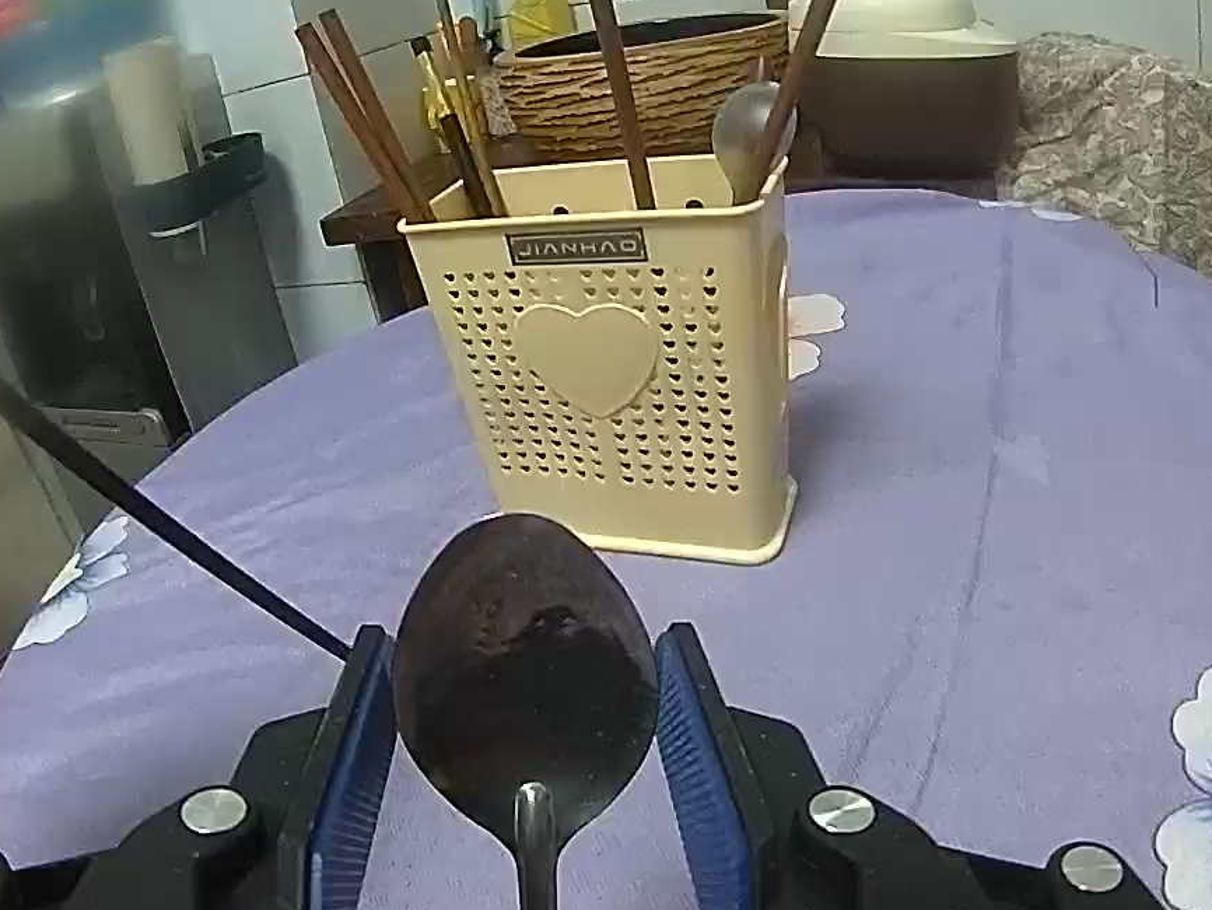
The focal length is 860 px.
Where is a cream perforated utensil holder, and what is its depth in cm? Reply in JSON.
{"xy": [612, 339], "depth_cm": 31.5}
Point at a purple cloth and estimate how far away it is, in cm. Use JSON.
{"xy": [1079, 478], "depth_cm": 33.7}
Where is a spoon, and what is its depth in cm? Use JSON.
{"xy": [519, 661], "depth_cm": 11.9}
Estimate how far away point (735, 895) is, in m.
0.071
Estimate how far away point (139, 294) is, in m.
0.987
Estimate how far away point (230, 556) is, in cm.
43.0
